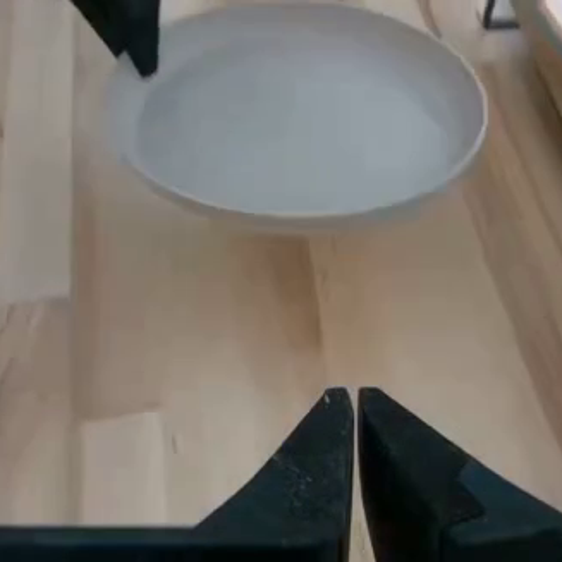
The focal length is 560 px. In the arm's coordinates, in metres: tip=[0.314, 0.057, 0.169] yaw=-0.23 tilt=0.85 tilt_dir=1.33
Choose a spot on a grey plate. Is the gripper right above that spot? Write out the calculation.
Grey plate: pixel (301, 119)
Where the gripper would land: (323, 528)
Offset right in the picture: about -0.013 m
Offset up in the picture: about 0.190 m
Picture right, in the arm's axes = (cos(yaw), sin(yaw)) = (cos(-0.23), sin(-0.23)) = (0.974, -0.228)
Picture up, in the arm's axes = (-sin(yaw), cos(yaw)) = (0.228, 0.974)
Move = offset right * picture right + offset up * picture up = -0.013 * (0.974, -0.228) + 0.190 * (0.228, 0.974) = (0.031, 0.188) m
New position = tip + move = (0.314, 0.057) + (0.031, 0.188) = (0.345, 0.245) m
Length of the move = sqrt(0.031^2 + 0.188^2) = 0.191 m
Lined up (within 0.02 m)? 0.191 >= 0.02, so no
